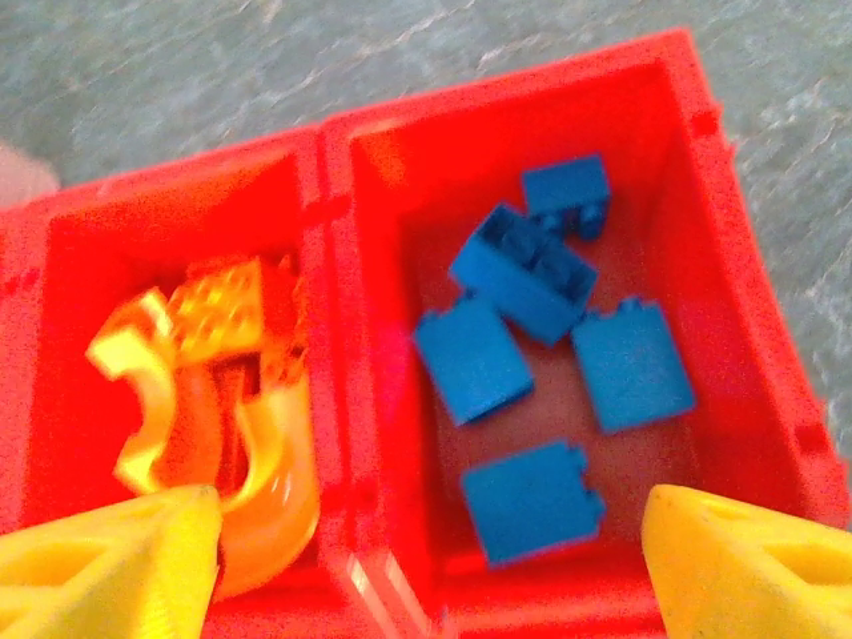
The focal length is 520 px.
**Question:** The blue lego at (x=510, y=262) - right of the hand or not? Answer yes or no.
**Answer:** yes

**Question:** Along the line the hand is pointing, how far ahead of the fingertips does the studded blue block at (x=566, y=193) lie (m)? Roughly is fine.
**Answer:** 0.13 metres

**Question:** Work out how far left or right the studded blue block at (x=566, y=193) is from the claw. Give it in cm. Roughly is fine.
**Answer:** 5 centimetres right

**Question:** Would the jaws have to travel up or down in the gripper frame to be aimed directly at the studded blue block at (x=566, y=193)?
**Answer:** up

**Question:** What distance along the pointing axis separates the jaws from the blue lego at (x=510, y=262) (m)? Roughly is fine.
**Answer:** 0.10 metres

